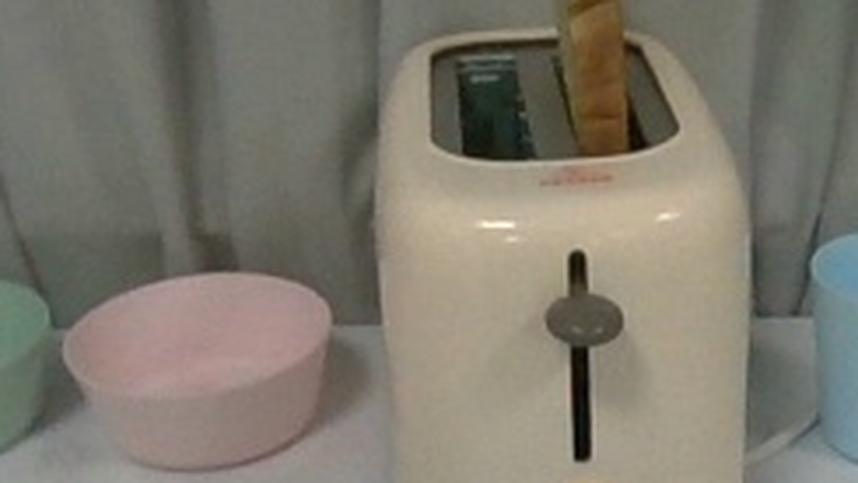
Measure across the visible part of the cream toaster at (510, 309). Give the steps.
Actual span ≈ 12.6 cm
Opposite edges: (383, 309), (747, 309)
Span in pixels = 747 - 383 = 364 px
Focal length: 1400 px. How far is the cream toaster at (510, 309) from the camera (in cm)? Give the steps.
Distance from the camera = focal length * actual span / span in pixels = 1400 * 12.6 / 364 = 48.5 cm
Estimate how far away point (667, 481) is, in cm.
50.1
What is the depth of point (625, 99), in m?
0.51
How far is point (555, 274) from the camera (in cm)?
45.5
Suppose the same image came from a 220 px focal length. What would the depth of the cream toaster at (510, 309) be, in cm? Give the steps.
Distance from the camera = focal length * actual span / span in pixels = 220 * 12.6 / 364 = 7.6 cm
